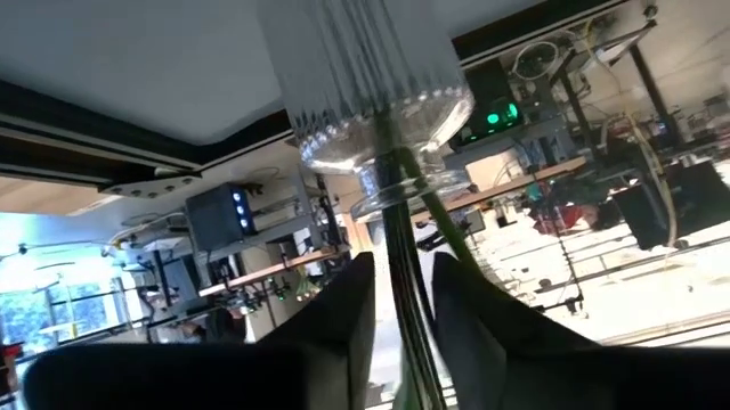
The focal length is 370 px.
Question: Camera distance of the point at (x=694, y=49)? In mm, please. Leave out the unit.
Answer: 2625

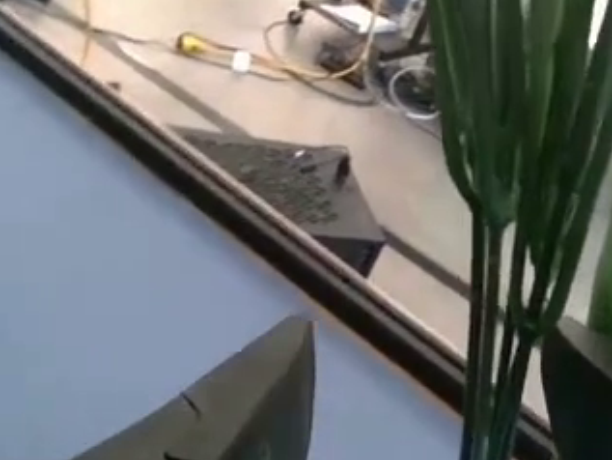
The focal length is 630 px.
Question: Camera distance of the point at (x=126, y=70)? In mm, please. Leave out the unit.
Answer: 2172

